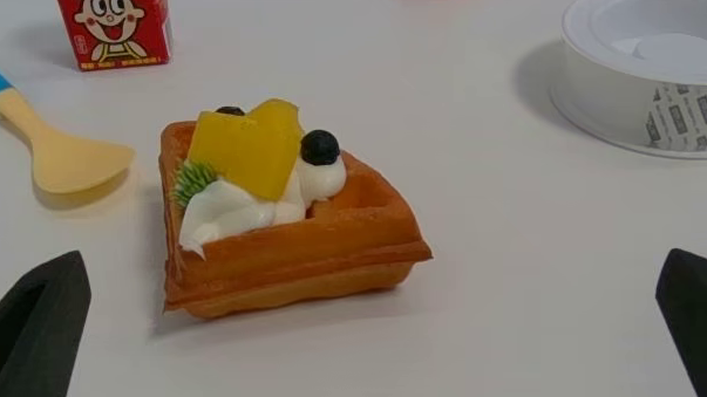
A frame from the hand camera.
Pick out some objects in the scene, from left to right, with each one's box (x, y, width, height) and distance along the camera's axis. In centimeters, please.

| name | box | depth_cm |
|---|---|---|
| waffle with fruit | [159, 122, 272, 197] | 23.8 |
| dark green object | [172, 162, 47, 46] | 24.2 |
| dark green object | [300, 129, 40, 37] | 24.3 |

